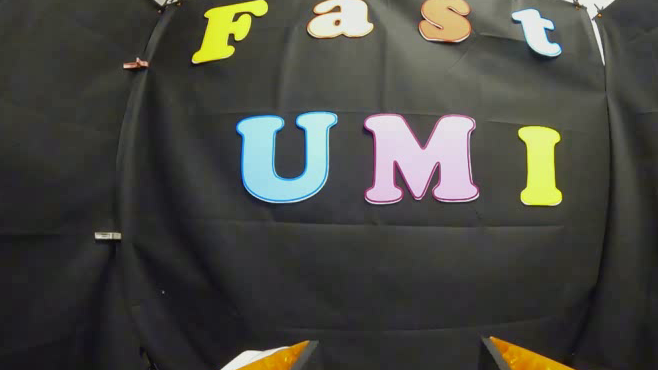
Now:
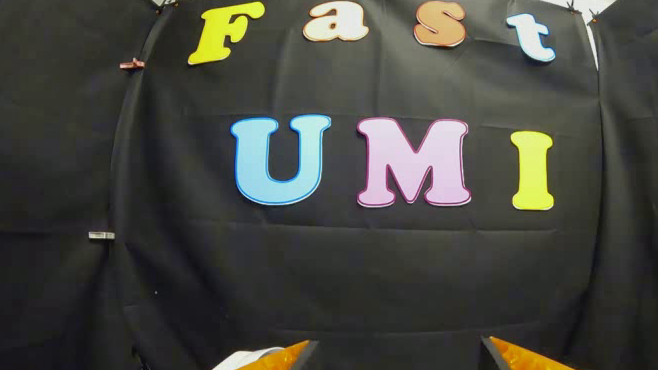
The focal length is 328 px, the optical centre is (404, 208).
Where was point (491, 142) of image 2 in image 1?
[498, 137]
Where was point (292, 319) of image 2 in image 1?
[300, 318]
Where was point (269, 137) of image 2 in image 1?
[275, 135]
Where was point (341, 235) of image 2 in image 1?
[348, 232]
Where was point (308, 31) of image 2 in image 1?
[312, 28]
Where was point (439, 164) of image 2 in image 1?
[446, 160]
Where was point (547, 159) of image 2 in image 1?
[555, 154]
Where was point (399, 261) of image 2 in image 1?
[407, 258]
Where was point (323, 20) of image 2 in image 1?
[327, 17]
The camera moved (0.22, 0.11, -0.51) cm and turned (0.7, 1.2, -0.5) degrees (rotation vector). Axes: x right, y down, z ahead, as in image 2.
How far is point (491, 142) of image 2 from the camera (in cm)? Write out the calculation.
In image 1: (498, 137)
Lens distortion: too large to triangulate
Estimated depth ≈ 106.0 cm
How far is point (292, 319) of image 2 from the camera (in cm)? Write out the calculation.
In image 1: (300, 318)
Lens distortion: too large to triangulate
Estimated depth ≈ 92.7 cm
